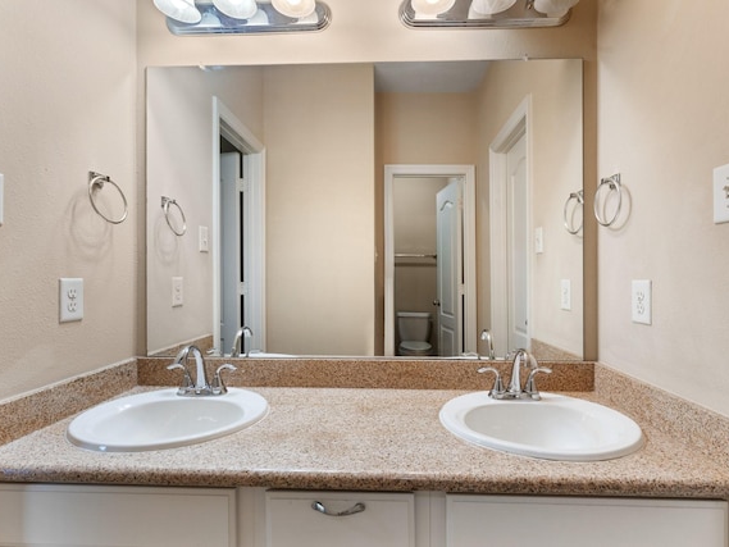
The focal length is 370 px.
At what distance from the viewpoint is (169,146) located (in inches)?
53.6

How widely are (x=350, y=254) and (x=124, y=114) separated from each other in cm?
89

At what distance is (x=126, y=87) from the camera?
1.28 meters

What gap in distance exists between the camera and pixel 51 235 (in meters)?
1.00

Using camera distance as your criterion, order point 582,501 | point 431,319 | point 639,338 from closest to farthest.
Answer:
1. point 582,501
2. point 639,338
3. point 431,319

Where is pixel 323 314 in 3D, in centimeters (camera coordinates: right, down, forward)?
(-15, 15, 135)

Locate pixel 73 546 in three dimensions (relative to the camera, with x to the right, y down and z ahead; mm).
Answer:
(-611, 575, 802)

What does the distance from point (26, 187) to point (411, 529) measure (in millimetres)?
1181

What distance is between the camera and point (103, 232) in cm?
118

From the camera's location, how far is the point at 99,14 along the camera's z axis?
45.7 inches

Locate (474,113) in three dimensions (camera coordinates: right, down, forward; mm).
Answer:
(398, -576, 1332)

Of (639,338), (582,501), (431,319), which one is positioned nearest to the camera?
(582,501)

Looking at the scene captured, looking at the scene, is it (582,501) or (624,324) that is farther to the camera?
(624,324)

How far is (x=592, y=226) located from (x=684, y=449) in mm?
690

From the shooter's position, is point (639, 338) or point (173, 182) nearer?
point (639, 338)

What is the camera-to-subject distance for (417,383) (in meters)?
1.27

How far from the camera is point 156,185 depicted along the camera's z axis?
1349 millimetres

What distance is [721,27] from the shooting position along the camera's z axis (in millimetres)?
741

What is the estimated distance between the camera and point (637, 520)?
2.37 feet

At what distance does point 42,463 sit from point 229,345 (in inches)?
24.0

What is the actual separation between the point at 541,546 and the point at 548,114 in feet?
4.13

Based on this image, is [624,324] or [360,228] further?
[360,228]

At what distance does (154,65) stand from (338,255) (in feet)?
3.06
